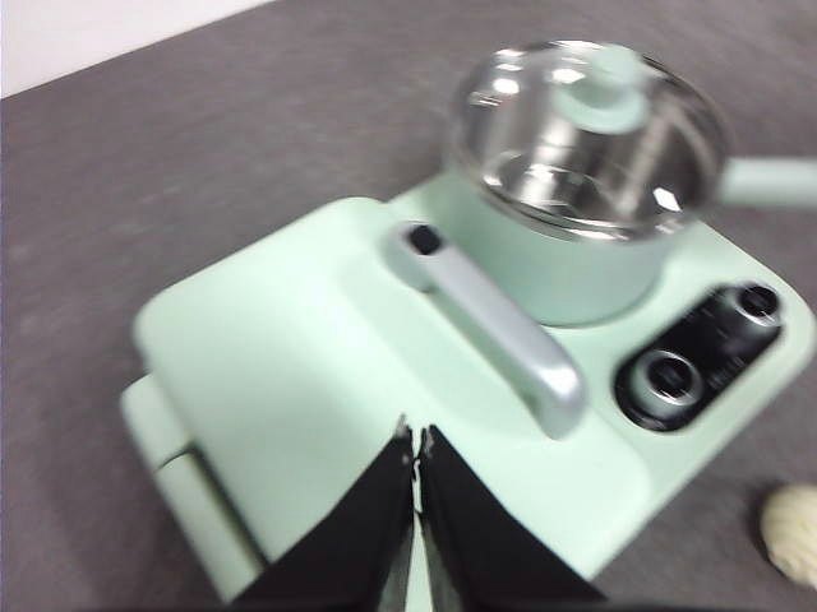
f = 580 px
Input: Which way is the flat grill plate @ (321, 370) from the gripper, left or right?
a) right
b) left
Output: b
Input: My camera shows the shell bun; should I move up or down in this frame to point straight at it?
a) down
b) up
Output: a
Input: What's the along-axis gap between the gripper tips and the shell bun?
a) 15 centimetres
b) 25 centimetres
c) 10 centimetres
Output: a
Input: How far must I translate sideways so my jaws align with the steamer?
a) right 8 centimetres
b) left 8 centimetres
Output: a
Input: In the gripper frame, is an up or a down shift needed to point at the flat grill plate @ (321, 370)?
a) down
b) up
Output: a
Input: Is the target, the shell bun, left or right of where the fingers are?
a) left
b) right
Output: b
